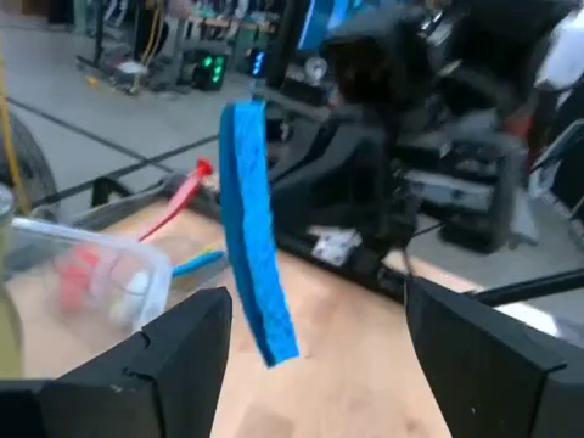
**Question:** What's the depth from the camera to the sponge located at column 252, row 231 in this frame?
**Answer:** Roughly 150 mm.

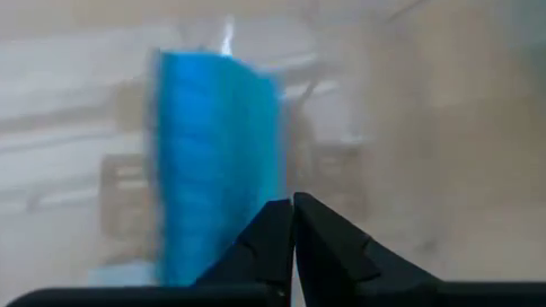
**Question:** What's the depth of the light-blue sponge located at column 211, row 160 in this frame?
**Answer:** Roughly 127 mm.

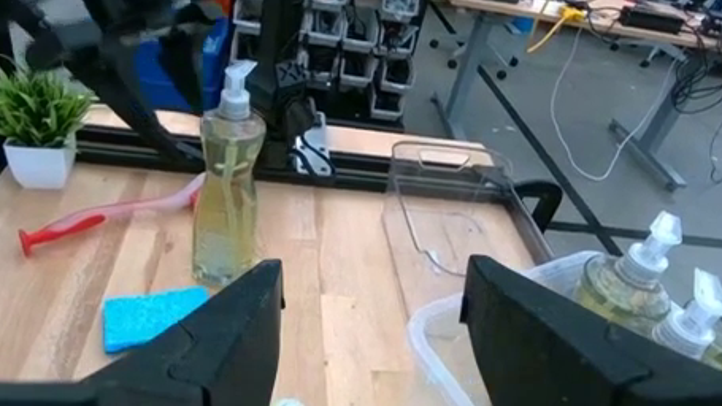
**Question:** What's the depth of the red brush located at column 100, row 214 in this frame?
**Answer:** Roughly 592 mm.

